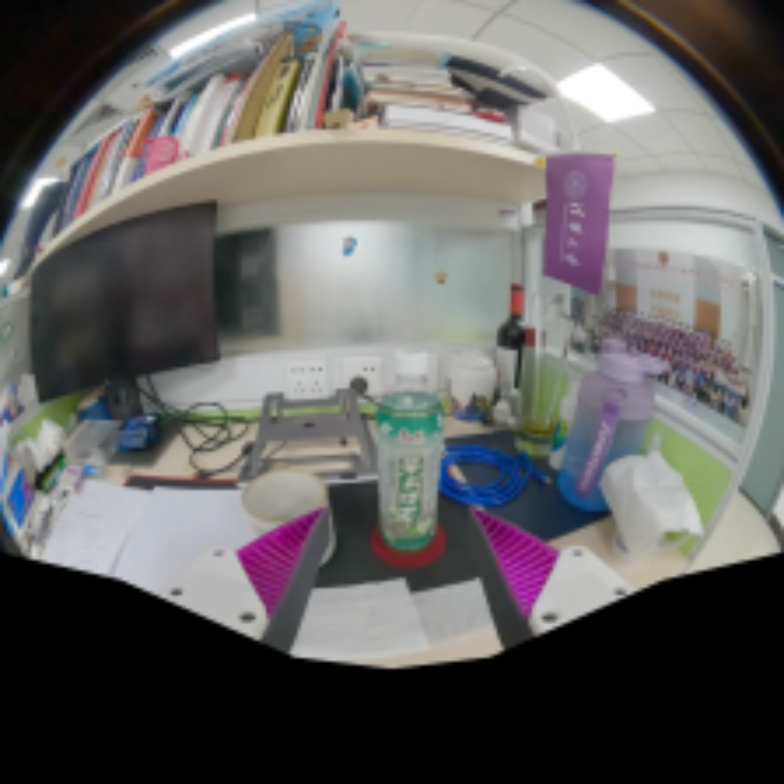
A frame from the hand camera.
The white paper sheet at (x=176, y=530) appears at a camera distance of 11.4 inches.
